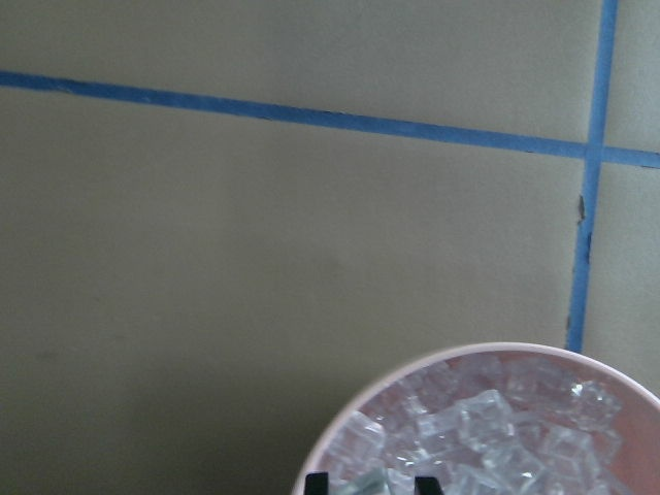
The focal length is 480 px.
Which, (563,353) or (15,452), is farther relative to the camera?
(15,452)

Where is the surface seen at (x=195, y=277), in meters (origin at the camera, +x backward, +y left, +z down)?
(-0.309, 0.088, 0.021)

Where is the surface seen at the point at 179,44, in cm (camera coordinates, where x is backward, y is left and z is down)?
(-31.1, 9.9, -13.1)

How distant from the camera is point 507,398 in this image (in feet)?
0.817

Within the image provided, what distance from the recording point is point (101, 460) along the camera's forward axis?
30.7 cm

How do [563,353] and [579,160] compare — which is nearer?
[563,353]

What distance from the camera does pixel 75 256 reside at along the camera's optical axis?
31.0 centimetres

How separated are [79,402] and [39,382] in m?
0.030

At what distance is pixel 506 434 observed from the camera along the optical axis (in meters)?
0.251

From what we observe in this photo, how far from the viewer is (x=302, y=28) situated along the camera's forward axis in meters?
0.311

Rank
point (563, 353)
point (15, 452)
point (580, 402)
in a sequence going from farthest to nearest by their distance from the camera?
point (15, 452) > point (580, 402) > point (563, 353)

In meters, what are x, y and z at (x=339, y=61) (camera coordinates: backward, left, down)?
(-0.311, -0.006, -0.120)

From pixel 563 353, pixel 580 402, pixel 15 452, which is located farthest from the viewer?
pixel 15 452

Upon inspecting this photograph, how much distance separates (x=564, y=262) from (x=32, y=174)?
13.80 inches

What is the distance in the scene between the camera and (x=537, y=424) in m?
0.248

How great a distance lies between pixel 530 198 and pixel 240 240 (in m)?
0.190

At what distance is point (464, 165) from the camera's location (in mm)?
310

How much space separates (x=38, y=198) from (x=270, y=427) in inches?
8.34

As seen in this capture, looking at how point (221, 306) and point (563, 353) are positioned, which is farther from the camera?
point (221, 306)

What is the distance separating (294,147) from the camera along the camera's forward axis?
310mm

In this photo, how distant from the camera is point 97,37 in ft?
1.022

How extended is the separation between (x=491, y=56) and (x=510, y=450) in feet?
0.784

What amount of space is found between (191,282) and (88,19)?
186mm
